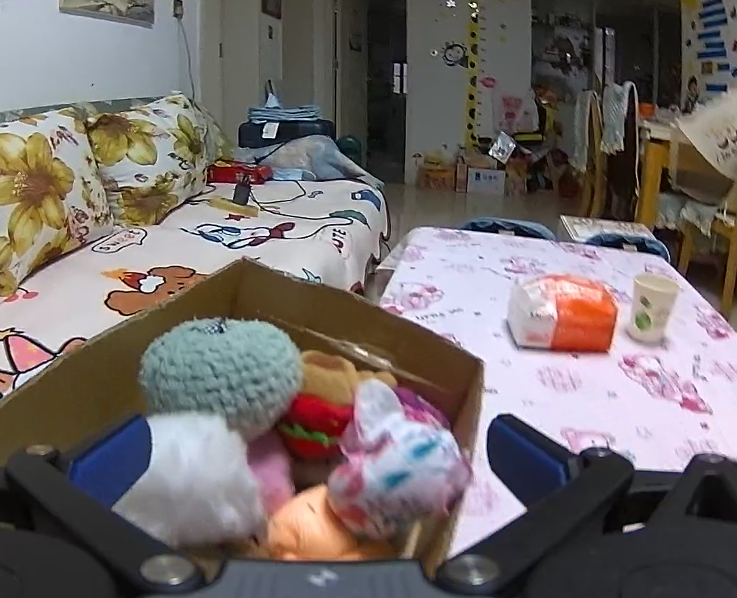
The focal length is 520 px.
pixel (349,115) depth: 4.64 meters
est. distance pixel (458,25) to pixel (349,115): 1.36 meters
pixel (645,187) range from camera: 2.03 meters
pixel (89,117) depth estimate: 1.23 meters
